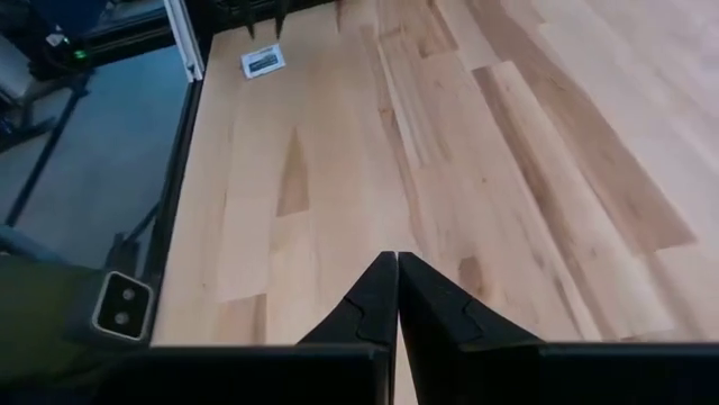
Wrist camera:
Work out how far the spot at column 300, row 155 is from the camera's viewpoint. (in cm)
35.8
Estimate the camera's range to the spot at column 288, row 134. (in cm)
37.8
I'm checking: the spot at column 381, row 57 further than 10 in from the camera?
yes
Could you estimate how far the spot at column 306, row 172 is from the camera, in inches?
13.6
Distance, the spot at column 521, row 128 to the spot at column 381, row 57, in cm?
18.5
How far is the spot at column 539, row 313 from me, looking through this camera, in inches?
9.3
